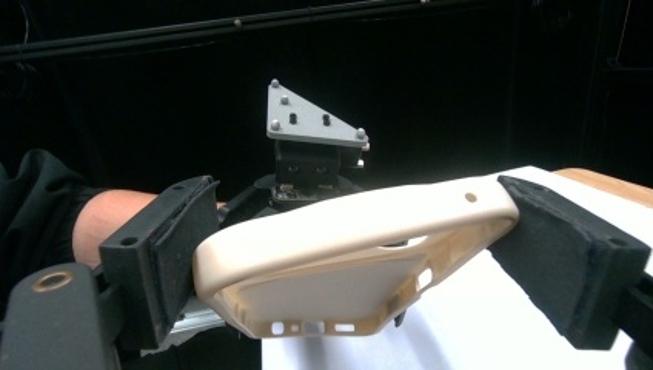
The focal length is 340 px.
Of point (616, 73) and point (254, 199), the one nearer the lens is point (254, 199).
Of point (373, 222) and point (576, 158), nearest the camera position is point (373, 222).
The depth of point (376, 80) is 115.5 cm.
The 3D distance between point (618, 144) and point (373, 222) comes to 160.6 cm.
